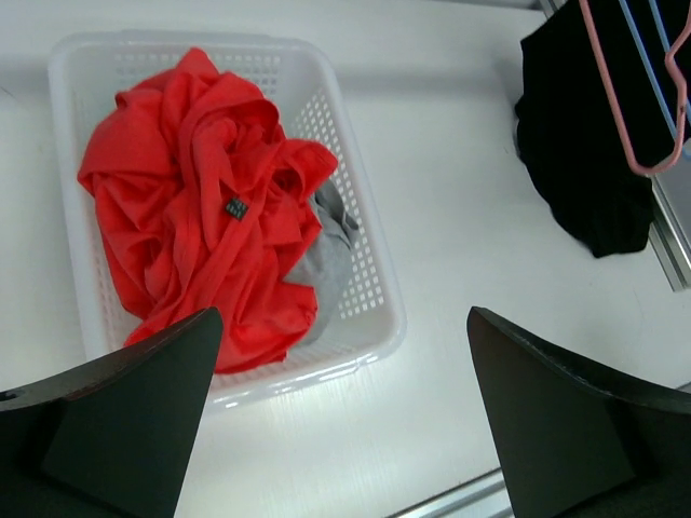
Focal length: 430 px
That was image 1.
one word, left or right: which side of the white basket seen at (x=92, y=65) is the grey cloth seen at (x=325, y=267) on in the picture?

Right.

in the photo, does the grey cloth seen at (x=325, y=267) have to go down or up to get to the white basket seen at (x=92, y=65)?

Up.

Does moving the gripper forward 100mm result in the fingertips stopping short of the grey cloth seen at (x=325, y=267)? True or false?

True.

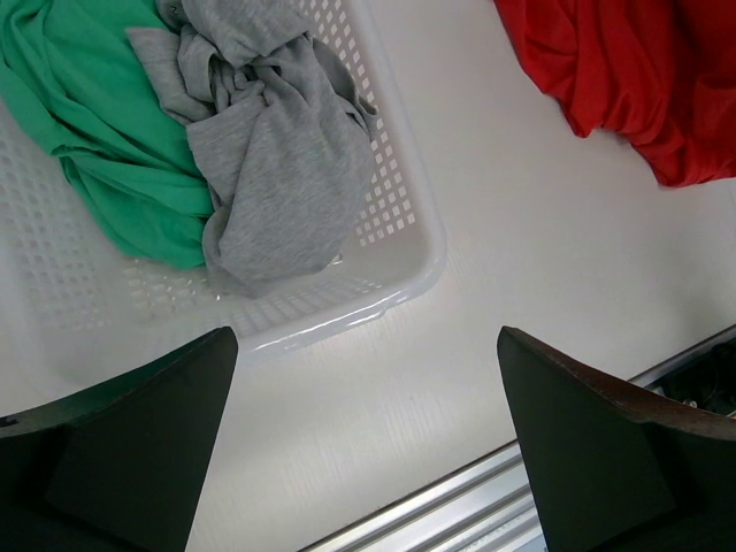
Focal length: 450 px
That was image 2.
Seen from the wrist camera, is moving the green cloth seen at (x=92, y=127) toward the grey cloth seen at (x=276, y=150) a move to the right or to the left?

Right.

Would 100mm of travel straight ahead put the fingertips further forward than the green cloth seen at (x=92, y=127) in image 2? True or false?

False.

